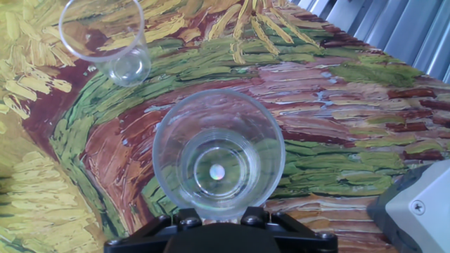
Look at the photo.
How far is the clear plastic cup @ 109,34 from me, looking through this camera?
38.1 cm
